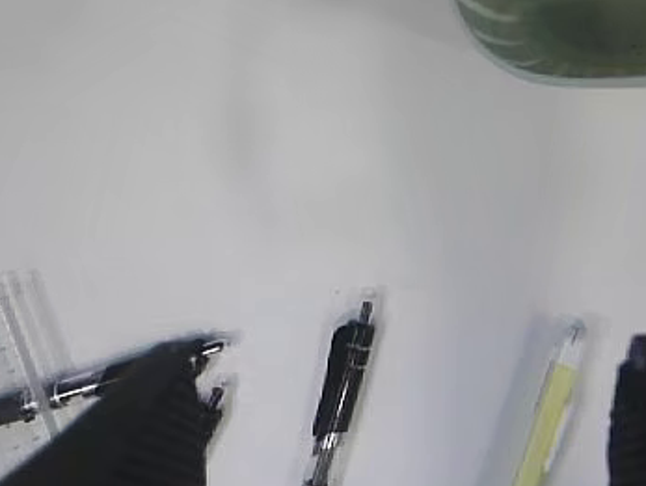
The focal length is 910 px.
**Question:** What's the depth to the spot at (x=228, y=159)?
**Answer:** 38.6 centimetres, roughly.

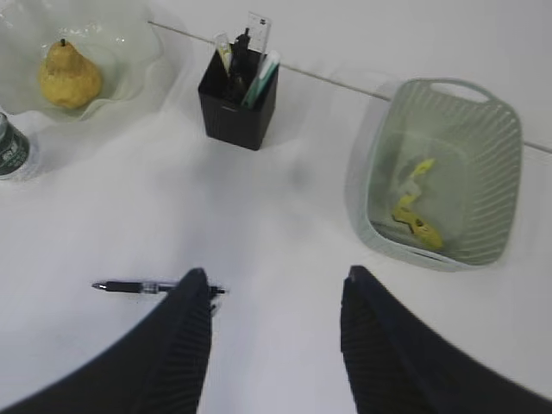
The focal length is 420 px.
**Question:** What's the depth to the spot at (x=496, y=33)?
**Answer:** 63.5 centimetres, roughly.

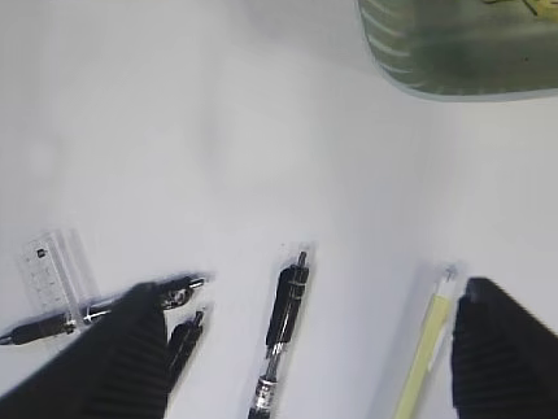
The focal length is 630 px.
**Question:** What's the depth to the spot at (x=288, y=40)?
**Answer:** 36.5 centimetres, roughly.

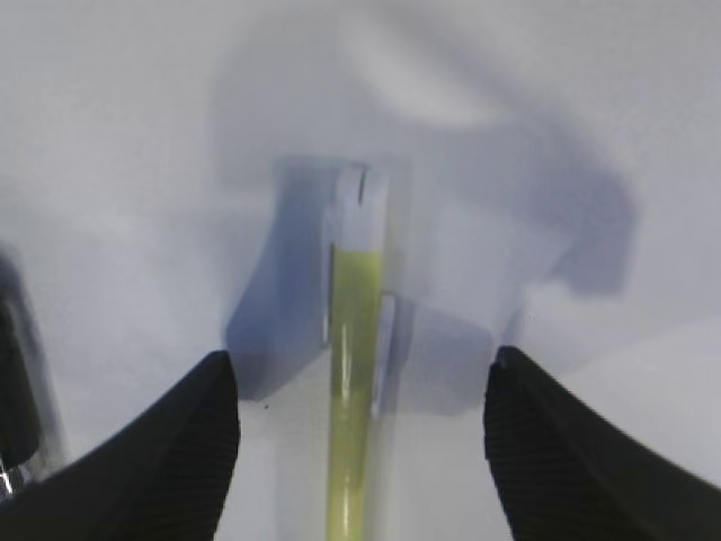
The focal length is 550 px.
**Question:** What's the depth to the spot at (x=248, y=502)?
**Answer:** 14.0 centimetres, roughly.

